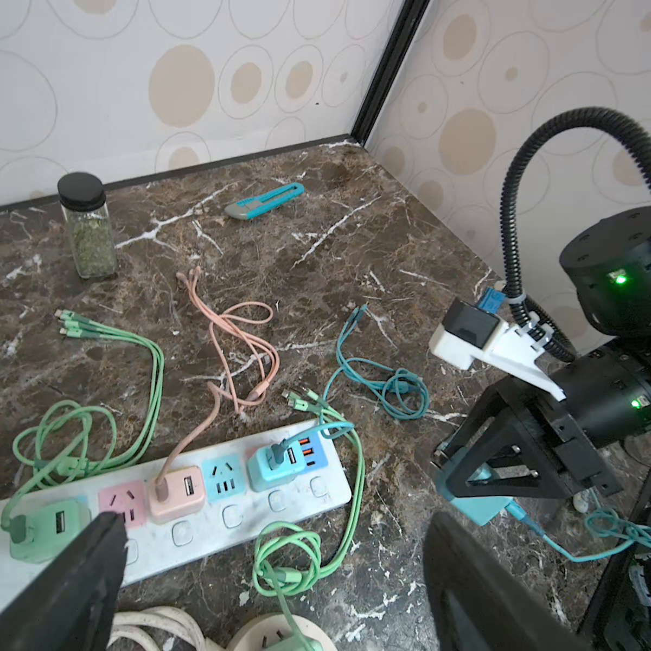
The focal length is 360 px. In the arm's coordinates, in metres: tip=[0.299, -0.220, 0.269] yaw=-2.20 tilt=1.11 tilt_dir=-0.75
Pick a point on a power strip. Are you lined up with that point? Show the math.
Power strip: at (236, 514)
Spot straight below the gripper: (194, 589)
Offset right in the picture ≈ 0.027 m
Offset up in the picture ≈ 0.048 m
Picture right, in the arm's axes = (cos(yaw), sin(yaw)) = (cos(-2.20), sin(-2.20)) = (-0.589, -0.808)
Picture up, in the arm's axes = (-sin(yaw), cos(yaw)) = (0.808, -0.589)
Move = offset right × picture right + offset up × picture up = 0.027 × (-0.589, -0.808) + 0.048 × (0.808, -0.589) = (0.023, -0.050) m
Target = tip + move = (0.299, -0.220) + (0.023, -0.050) = (0.322, -0.270) m
Length of the move = √(0.023² + (-0.050)²) = 0.055 m
Lined up (within 0.02 m)? 0.055 ≥ 0.02, so no
